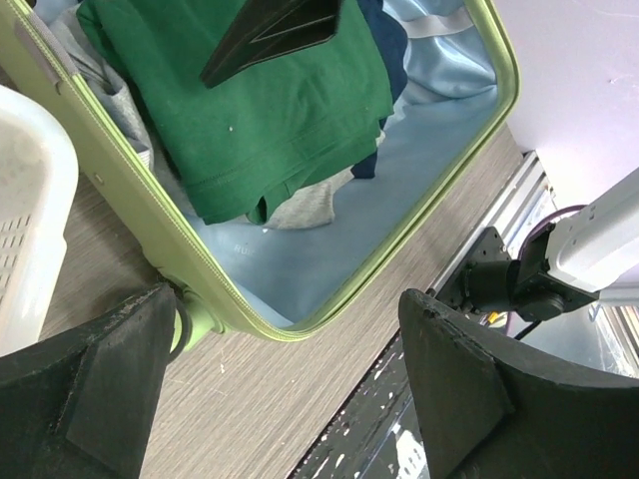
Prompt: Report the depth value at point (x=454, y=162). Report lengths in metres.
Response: approximately 0.390 metres

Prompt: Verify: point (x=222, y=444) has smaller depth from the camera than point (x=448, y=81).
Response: yes

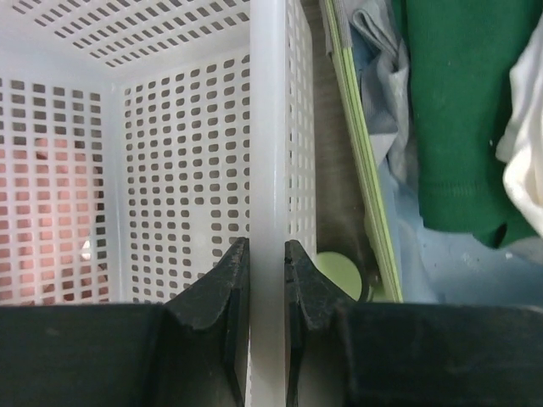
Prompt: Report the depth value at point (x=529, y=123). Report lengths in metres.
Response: approximately 0.170 metres

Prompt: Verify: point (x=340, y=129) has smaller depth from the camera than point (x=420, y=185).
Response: no

